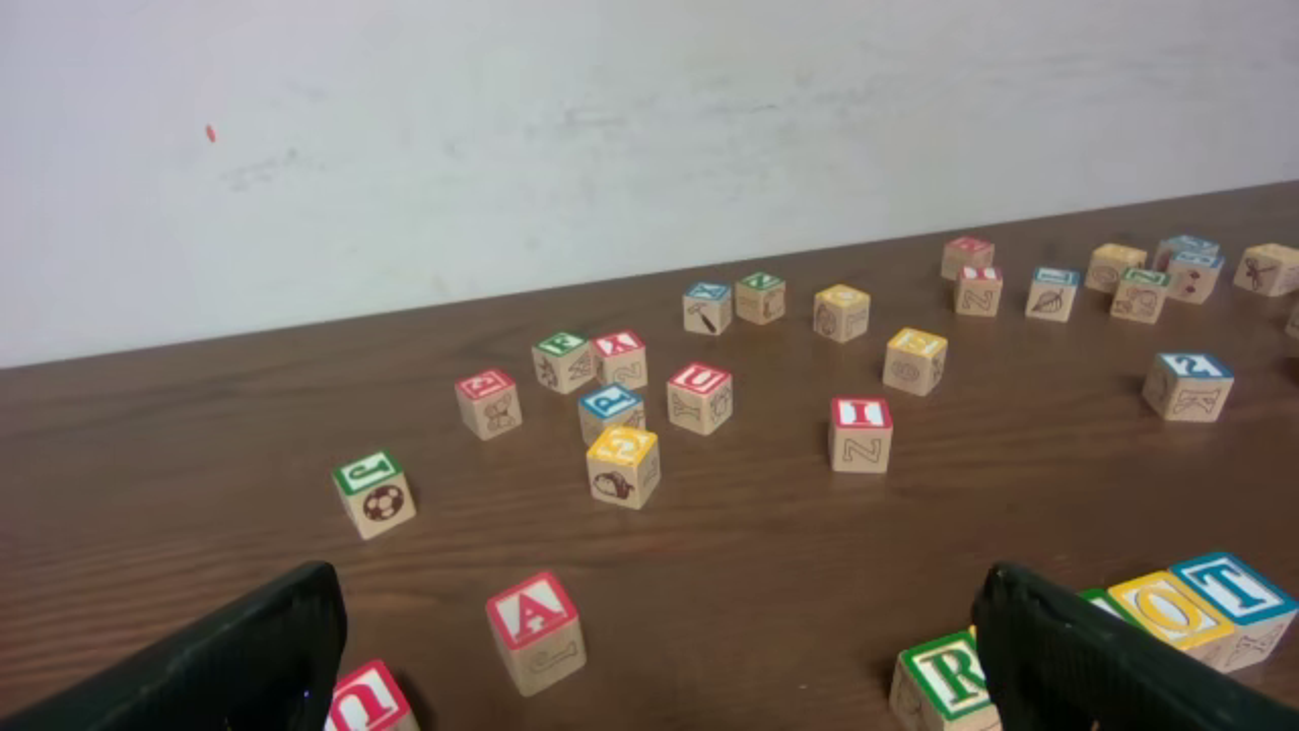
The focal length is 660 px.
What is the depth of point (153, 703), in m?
0.063
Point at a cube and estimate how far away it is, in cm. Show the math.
Location: (372, 486)
Opposite edges: (360, 458), (390, 527)
Apparent size = √((390 - 360)² + (527 - 458)²) = 75 px
Physical size ≈ 4.0 cm
Distance from the camera = focal length × physical size / apparent size = 660 × 4.0 / 75 = 35.2 cm
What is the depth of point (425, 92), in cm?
53.6
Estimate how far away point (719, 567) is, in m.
0.317
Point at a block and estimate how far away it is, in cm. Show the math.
Location: (534, 618)
Opposite edges: (516, 588), (561, 679)
Apparent size = √((561 - 516)² + (679 - 588)²) = 102 px
Physical size ≈ 4.1 cm
Distance from the camera = focal length × physical size / apparent size = 660 × 4.1 / 102 = 26.5 cm
